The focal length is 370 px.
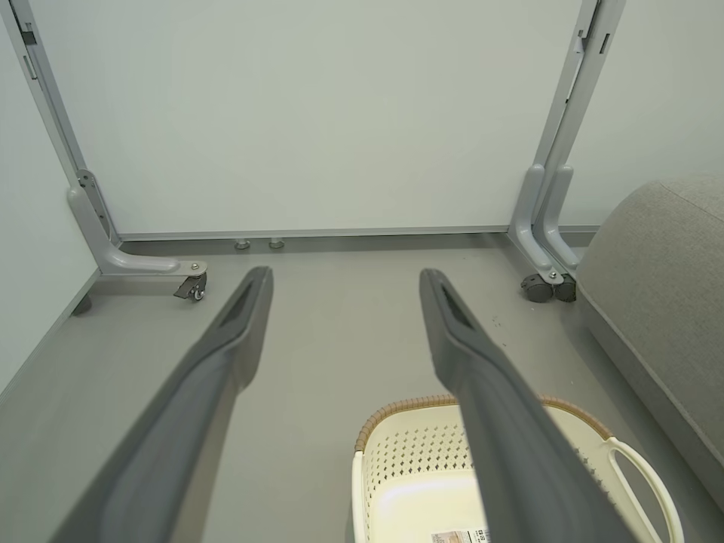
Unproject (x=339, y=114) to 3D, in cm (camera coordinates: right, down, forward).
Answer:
(-4.2, -30.9, 71.2)

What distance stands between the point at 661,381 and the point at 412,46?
0.66 meters

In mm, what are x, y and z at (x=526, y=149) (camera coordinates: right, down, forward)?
(356, -264, 811)

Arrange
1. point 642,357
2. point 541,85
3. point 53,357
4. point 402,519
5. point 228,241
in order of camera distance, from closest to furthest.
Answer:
point 402,519 → point 642,357 → point 53,357 → point 541,85 → point 228,241

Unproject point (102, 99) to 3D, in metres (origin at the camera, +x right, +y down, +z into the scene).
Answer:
(-0.479, -0.320, 0.630)

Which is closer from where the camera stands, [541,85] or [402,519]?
[402,519]

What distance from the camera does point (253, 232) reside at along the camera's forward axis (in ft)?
2.78

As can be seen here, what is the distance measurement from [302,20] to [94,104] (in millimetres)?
416

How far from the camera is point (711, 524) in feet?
1.64

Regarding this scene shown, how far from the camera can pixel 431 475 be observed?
506 mm

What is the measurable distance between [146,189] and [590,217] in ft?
3.42

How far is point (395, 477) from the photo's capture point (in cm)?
49.6

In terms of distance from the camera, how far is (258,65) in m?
0.64

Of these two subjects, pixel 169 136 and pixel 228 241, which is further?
pixel 228 241

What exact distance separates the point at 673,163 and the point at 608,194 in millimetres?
154

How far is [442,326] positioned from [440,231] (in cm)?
84.4

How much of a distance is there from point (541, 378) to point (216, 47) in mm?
813

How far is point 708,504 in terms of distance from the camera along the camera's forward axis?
20.40 inches

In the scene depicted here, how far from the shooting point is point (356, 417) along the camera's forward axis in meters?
0.60

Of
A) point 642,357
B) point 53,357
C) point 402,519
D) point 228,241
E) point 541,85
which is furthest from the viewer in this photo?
point 228,241

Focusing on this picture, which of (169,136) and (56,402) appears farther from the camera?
(169,136)

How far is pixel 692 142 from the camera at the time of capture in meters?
0.84

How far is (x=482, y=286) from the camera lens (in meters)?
0.86
